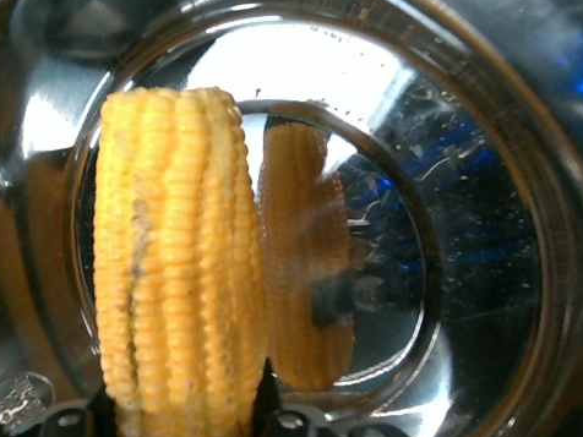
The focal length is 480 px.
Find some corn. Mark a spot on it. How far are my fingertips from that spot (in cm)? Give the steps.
Where the fingertips would meet: pixel (196, 383), depth ≈ 16.4 cm
Corn: pixel (176, 230), depth ≈ 11.5 cm
Ahead = object depth - fingertip depth = 11.5 - 16.4 = -4.9 cm
Right of the fingertips ≈ -0.1 cm
Down from the fingertips ≈ -5.5 cm
Total distance = √(ahead² + right² + down²) = √((-4.9)² + (-0.1)² + (-5.5)²) = 7.4 cm
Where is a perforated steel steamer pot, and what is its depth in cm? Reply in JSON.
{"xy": [446, 44], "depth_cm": 12.4}
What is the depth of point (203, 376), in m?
0.119
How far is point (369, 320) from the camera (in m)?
0.170
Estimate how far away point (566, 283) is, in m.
0.136
